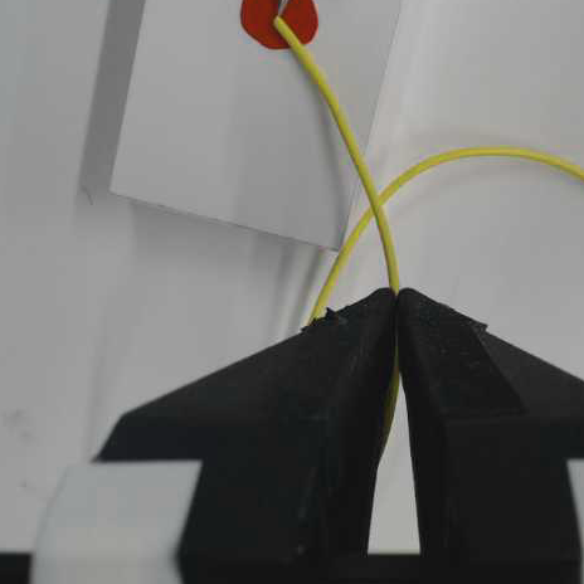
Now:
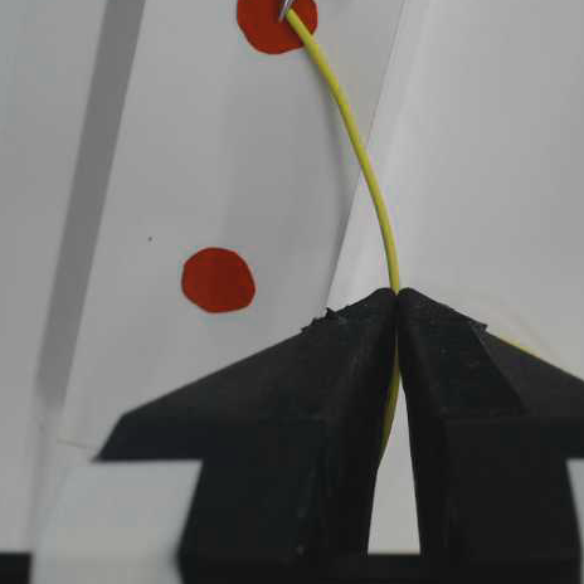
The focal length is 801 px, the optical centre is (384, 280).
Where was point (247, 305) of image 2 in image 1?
[309, 40]
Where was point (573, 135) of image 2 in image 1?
out of view
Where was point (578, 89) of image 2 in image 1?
out of view
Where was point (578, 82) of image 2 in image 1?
out of view
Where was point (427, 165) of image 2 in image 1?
out of view
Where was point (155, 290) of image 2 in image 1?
[213, 23]
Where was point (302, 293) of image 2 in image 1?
[367, 29]
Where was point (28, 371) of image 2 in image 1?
[76, 141]
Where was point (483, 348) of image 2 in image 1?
on the gripper
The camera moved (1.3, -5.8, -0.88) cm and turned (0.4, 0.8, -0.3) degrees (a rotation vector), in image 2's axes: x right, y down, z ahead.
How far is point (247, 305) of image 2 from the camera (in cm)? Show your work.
In image 1: (309, 40)
Lens distortion: small
With the camera's turn undone = (309, 40) rotated by (-0.4, -0.8, 0.3) degrees = (299, 45)
Disparity in y = 45 - 305 = -260 px
Pixels from centre = 45 - 280 = -235 px
Depth = (focal length * move down - pixels from centre * move ahead) / disparity = (801 * (-5.8) - (-235) * (-0.88)) / (-260) = (-4645.8 - 206.8) / (-260) = -4852.6 / (-260) = 18.7 cm
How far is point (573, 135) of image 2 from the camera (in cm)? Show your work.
In image 1: out of view, so can't triangulate
Depth: about 21.3 cm
